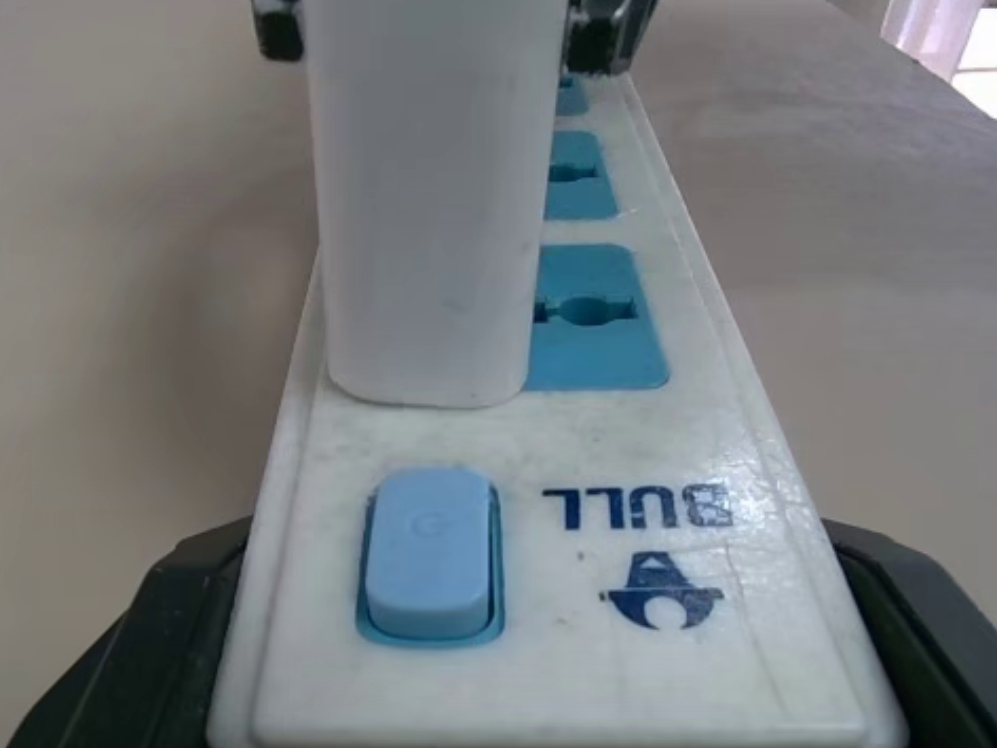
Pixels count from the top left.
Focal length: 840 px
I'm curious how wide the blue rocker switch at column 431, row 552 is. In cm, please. Something like 1.2 cm.
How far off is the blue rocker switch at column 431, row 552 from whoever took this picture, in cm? Around 7.5 cm.
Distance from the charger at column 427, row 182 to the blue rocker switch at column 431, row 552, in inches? Close to 1.3 in.
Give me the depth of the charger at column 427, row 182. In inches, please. It's 2.9 in away.
